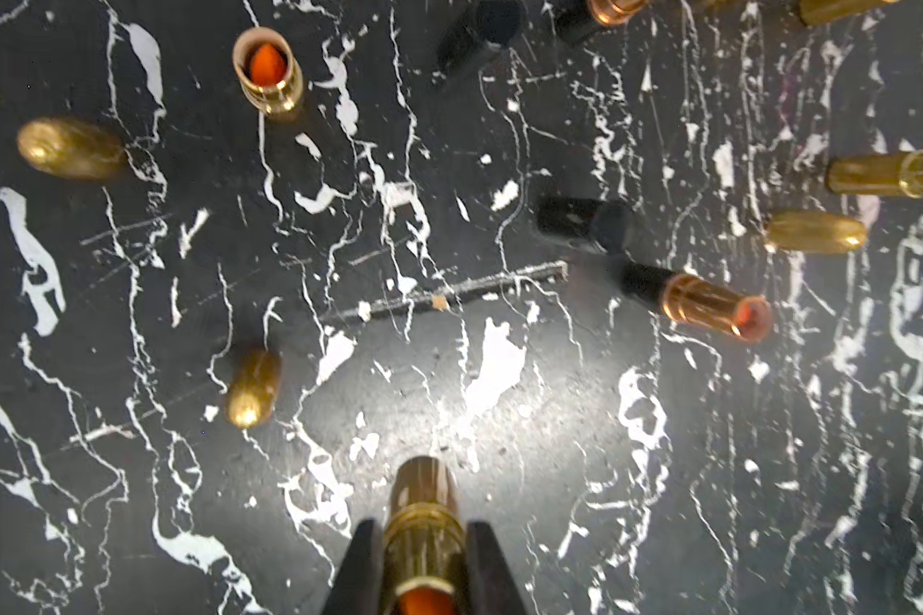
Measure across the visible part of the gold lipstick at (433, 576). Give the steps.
Real size ~ 1.4 cm
Edges: (381, 576), (467, 576)
Apparent size = 467 - 381 = 86 px
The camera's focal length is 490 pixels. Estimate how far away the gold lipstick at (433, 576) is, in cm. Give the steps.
Depth = focal length * real size / apparent size = 490 * 1.4 / 86 = 8.0 cm
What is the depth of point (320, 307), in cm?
20.7
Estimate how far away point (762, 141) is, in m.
0.240
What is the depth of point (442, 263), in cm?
21.5
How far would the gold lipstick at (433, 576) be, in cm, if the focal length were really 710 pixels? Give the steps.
Depth = focal length * real size / apparent size = 710 * 1.4 / 86 = 11.6 cm
